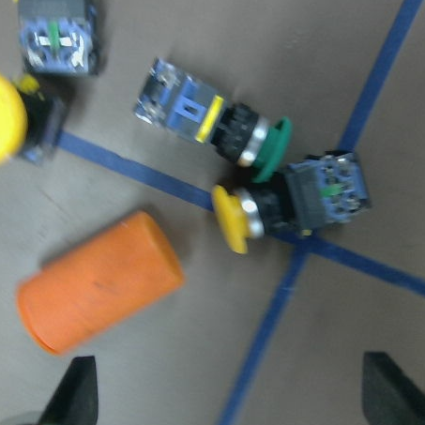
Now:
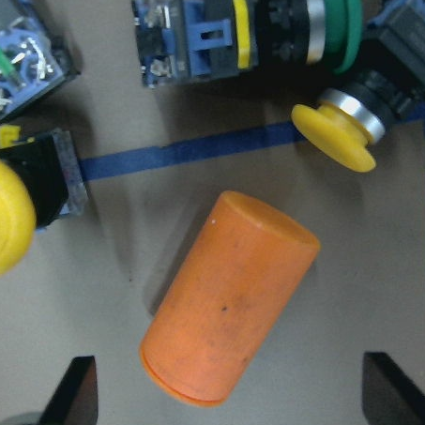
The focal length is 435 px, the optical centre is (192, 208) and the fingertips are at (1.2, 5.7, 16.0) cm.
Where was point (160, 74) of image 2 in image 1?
[147, 112]
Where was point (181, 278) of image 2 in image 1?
[81, 251]
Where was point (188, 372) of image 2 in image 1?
[47, 316]
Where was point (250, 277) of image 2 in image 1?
[126, 273]
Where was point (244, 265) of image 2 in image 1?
[127, 263]
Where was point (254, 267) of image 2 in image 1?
[133, 268]
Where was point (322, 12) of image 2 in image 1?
[262, 139]
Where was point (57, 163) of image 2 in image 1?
[45, 121]
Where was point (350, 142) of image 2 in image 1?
[236, 227]
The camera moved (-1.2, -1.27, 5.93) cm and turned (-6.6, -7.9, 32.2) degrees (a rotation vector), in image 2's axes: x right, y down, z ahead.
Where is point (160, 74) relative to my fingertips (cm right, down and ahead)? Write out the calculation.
In image 1: (147, 112)
Lens distortion: small
Without the rotation = (147, 112) rotated by (6.6, 7.9, -32.2) degrees = (145, 85)
Parallax in x = 145 - 160 = -15 px
Pixels from centre = 145 - 192 = -47 px
Depth = (focal length * move right - pixels from centre * move ahead) / parallax = (435 * (-1.2) - (-47) * 5.93) / (-15) = (-522 - (-278.71)) / (-15) = -243.29 / (-15) = 16.2 cm
Right of the camera = (x - centre x) * depth / focal length = (160 - 192) * 16.2 / 435 = -1.2 cm
Down from the camera = (y - centre y) * depth / focal length = (74 - 208) * 16.2 / 435 = -5.0 cm
From the fingertips = (right, down, depth) - fingertips = (-1.2, -5.0, 16.2) - (1.2, 5.7, 16.0) = (-2.4, -10.7, 0.2) cm
Would closing now pinch that exact spot? no
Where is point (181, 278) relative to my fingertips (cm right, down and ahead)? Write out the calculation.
In image 1: (81, 251)
Lens distortion: small
Without the rotation = (81, 251) rotated by (6.6, 7.9, -32.2) degrees = (166, 238)
Parallax in y = 238 - 278 = -40 px
Pixels from centre = 238 - 208 = 30 px
Depth = (focal length * move down - pixels from centre * move ahead) / parallax = (435 * (-1.27) - 30 * 5.93) / (-40) = (-552.45 - 177.9) / (-40) = -730.35 / (-40) = 18.3 cm
Right of the camera = (x - centre x) * depth / focal length = (181 - 192) * 18.3 / 435 = -0.5 cm
Down from the camera = (y - centre y) * depth / focal length = (278 - 208) * 18.3 / 435 = 2.9 cm
From the fingertips = (right, down, depth) - fingertips = (-0.5, 2.9, 18.3) - (1.2, 5.7, 16.0) = (-1.7, -2.8, 2.3) cm
Would closing now pinch that exact spot? no
